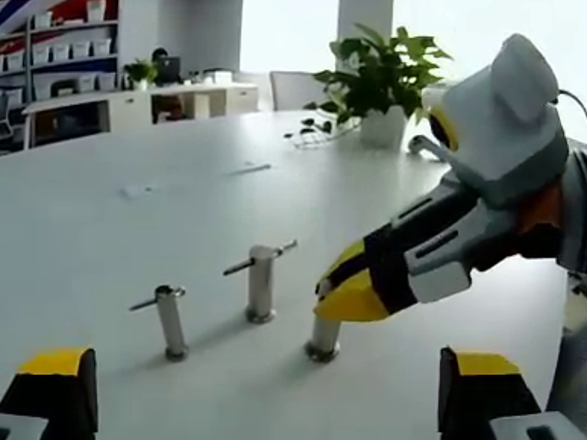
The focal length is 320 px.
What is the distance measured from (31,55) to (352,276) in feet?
17.83

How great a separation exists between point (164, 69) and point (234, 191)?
356.4cm

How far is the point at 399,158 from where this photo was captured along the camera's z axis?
80.9 centimetres

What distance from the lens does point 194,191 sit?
1.661 ft

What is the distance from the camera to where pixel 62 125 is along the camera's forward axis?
3676 mm

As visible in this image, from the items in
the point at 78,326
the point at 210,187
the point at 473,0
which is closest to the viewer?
the point at 78,326

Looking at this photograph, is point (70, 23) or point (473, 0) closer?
point (473, 0)

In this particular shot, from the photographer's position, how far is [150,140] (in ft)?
2.67

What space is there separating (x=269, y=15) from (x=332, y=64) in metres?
1.30

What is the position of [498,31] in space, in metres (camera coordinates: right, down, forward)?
(1.617, -1.401, 1.775)

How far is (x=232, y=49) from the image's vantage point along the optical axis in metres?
4.25

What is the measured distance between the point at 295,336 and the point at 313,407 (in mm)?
70

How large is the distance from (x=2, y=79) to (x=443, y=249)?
18.260ft

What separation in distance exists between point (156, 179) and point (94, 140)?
467 millimetres

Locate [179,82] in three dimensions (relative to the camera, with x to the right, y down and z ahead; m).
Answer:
(-1.348, -1.667, 3.470)

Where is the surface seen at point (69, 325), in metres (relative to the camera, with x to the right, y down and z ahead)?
(-0.193, 0.095, 0.220)

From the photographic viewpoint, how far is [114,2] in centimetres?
380.7

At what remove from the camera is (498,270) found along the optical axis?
356mm

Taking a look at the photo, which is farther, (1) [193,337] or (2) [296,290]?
(2) [296,290]

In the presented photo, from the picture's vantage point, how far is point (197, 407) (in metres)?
0.18

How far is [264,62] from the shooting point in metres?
3.84

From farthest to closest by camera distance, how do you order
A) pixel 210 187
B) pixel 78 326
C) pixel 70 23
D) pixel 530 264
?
pixel 70 23 → pixel 210 187 → pixel 530 264 → pixel 78 326
